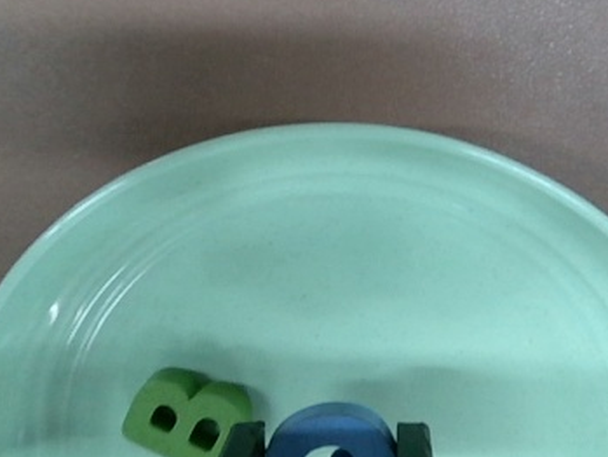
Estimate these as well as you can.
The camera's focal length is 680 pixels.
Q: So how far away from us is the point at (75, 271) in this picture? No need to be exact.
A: Approx. 17 centimeters
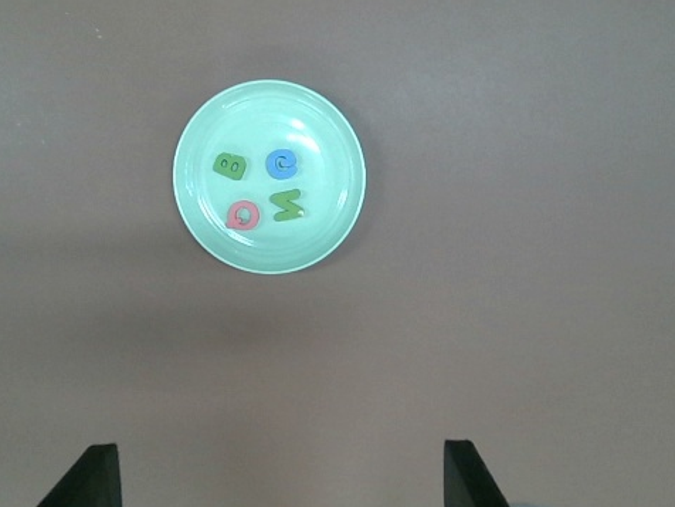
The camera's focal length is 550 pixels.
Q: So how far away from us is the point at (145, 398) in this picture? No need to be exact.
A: Approx. 63 centimeters
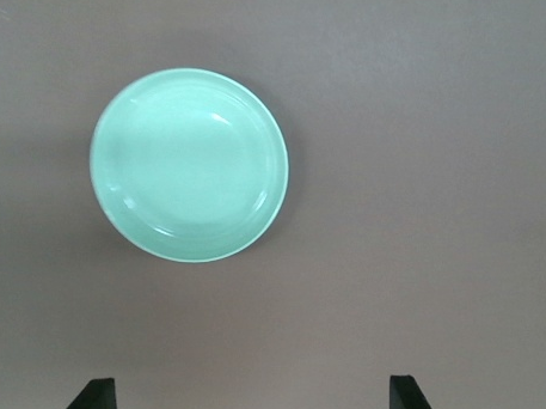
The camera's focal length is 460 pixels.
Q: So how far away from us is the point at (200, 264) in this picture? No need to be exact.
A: Approx. 52 centimeters
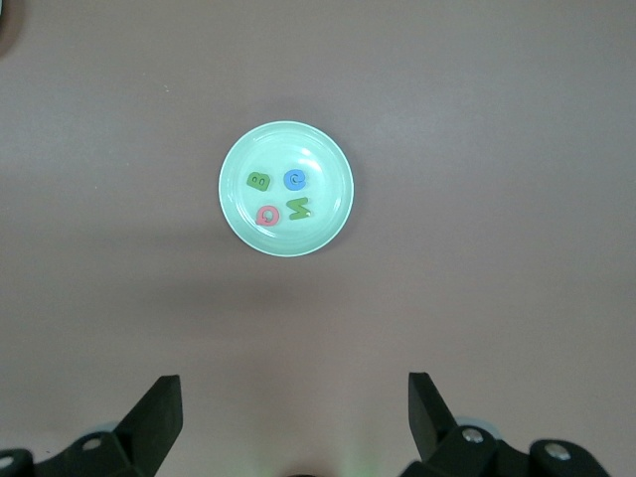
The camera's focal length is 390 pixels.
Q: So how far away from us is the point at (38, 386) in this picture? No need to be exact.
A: Approx. 65 centimeters
